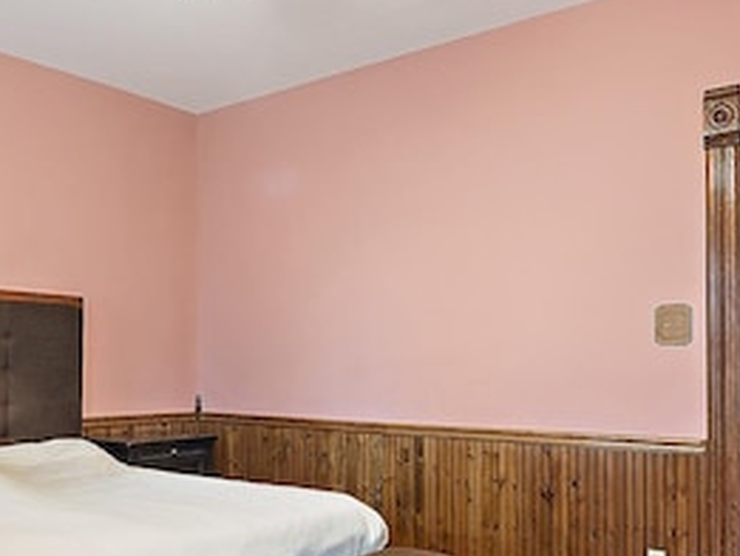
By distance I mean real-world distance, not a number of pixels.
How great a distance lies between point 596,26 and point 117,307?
3.00 m

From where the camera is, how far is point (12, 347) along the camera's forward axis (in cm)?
420

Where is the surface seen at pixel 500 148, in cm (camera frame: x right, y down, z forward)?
(63, -62, 426)

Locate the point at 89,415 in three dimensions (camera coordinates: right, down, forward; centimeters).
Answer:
(-162, 80, 472)

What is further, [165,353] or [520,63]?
[165,353]

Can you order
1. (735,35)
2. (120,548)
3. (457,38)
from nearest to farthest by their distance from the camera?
(120,548) → (735,35) → (457,38)

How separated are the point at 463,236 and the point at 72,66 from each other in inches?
92.4

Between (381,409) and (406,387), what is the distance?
0.71 feet

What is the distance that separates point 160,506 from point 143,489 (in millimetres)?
426

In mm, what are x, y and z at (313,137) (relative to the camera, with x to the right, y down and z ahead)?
(-344, -802, 5019)

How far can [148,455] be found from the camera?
461 centimetres

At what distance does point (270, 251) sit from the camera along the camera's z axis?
5.17m

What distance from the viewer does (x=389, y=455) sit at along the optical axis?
14.8 ft

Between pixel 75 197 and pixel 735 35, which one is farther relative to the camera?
pixel 75 197

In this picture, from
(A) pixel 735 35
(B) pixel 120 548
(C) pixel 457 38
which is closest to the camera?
(B) pixel 120 548

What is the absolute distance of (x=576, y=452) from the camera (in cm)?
386

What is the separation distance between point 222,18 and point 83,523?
2564mm

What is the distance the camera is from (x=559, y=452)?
3.92 m

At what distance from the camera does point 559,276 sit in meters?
4.02

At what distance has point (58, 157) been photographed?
469cm

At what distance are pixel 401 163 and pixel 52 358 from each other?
2.13 meters

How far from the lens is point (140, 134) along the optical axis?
204 inches
